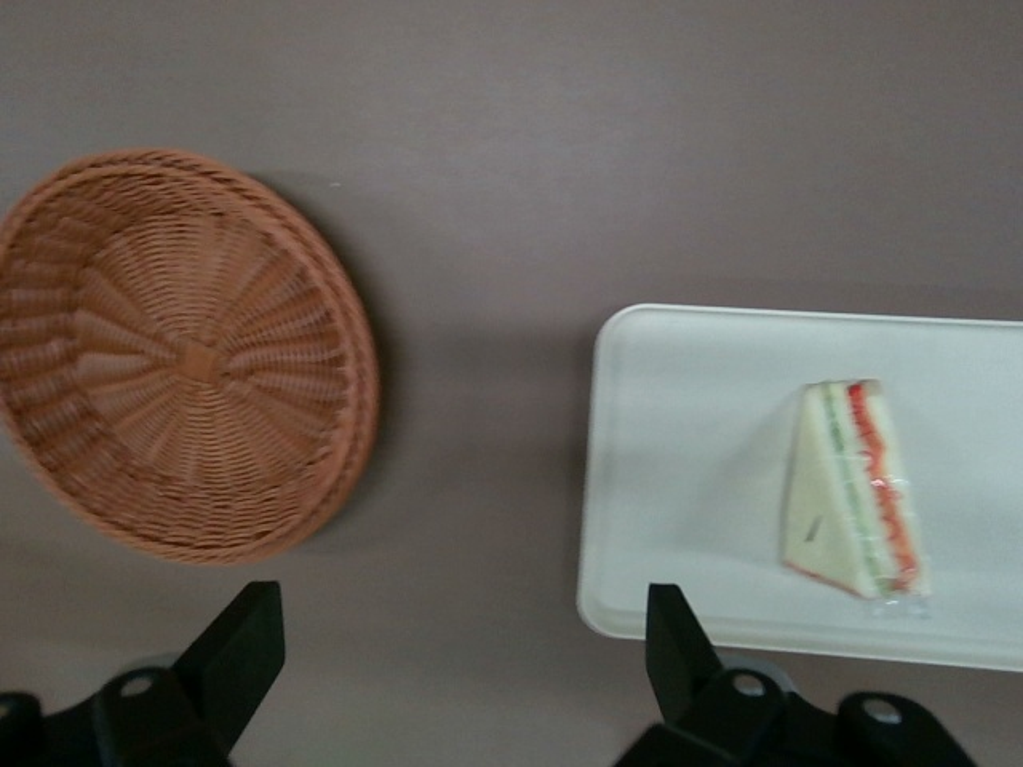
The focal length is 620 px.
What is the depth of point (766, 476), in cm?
45.7
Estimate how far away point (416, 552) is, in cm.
50.3
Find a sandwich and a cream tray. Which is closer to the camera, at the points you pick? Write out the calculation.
Sandwich: at (851, 491), depth: about 39.0 cm
Cream tray: at (672, 481), depth: about 46.5 cm
Compare the depths: 39.0 < 46.5
Closer: sandwich
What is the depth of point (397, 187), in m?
0.430
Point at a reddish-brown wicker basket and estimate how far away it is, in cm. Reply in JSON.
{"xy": [181, 357], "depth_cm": 46.2}
